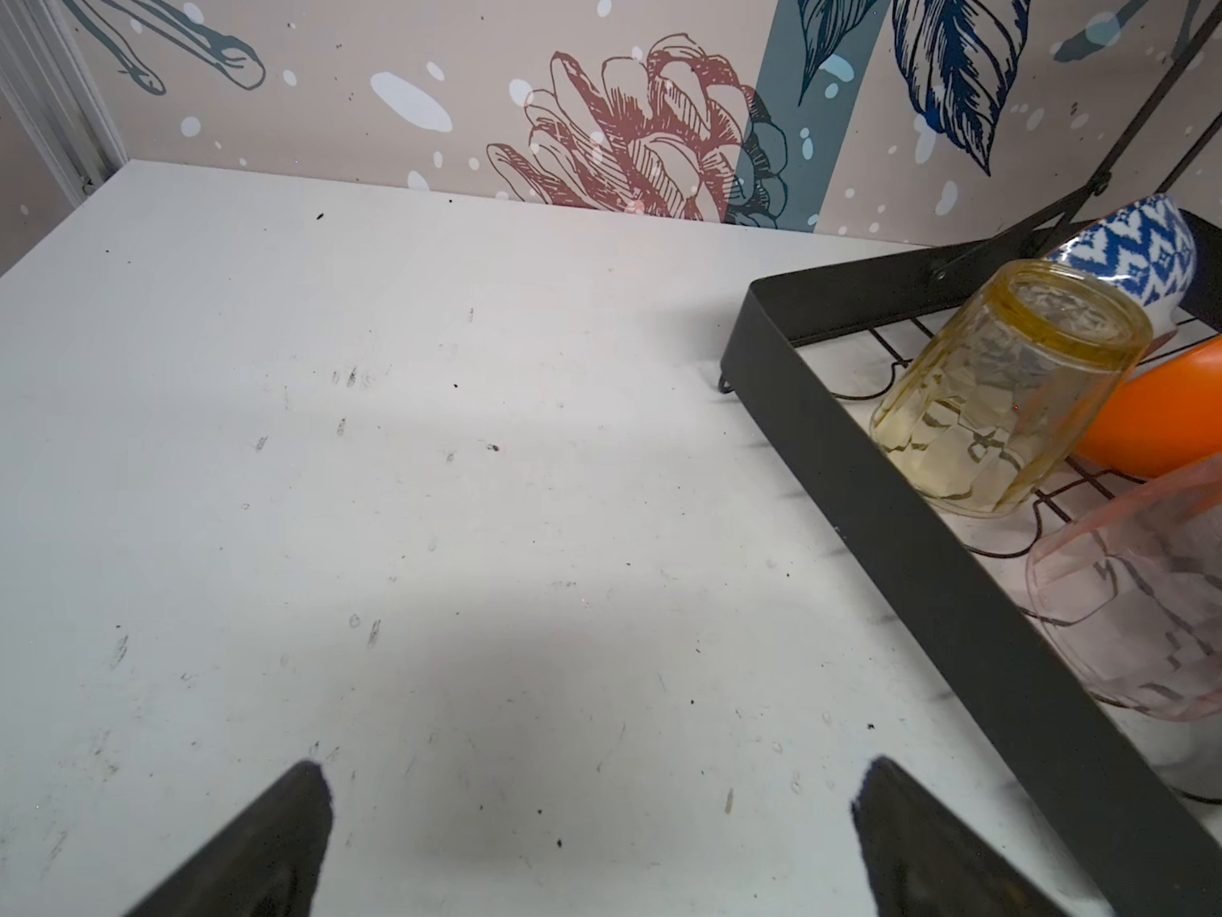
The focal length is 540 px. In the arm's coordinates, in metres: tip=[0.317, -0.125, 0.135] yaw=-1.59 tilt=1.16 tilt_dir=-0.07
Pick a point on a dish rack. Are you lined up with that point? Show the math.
Dish rack: at (831, 327)
Going straight down, the gripper lands at: (543, 872)
Offset right in the image ≈ 0.190 m
Offset up in the image ≈ 0.296 m
Image right, in the arm's axes = (cos(yaw), sin(yaw)) = (cos(-1.59), sin(-1.59)) = (-0.019, -1.000)
Image up, in the arm's axes = (-sin(yaw), cos(yaw)) = (1.000, -0.019)
Move = offset right · image right + offset up · image up = 0.190 · (-0.019, -1.000) + 0.296 · (1.000, -0.019) = (0.292, -0.196) m
Goal = tip + move = (0.317, -0.125) + (0.292, -0.196) = (0.609, -0.321) m
Distance to move = √(0.292² + (-0.196)²) = 0.352 m
Lined up (within 0.02 m)? 0.352 ≥ 0.02, so no
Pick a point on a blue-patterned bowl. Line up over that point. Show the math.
Blue-patterned bowl: at (1132, 247)
Going straight down, the gripper lands at: (543, 872)
Offset right in the image ≈ 0.290 m
Offset up in the image ≈ 0.240 m
Image right, in the arm's axes = (cos(yaw), sin(yaw)) = (cos(-1.59), sin(-1.59)) = (-0.019, -1.000)
Image up, in the arm's axes = (-sin(yaw), cos(yaw)) = (1.000, -0.019)
Move = offset right · image right + offset up · image up = 0.290 · (-0.019, -1.000) + 0.240 · (1.000, -0.019) = (0.234, -0.295) m
Goal = tip + move = (0.317, -0.125) + (0.234, -0.295) = (0.551, -0.420) m
Distance to move = √(0.234² + (-0.295)²) = 0.377 m
Lined up before the move (within 0.02 m)? 0.377 ≥ 0.02, so no
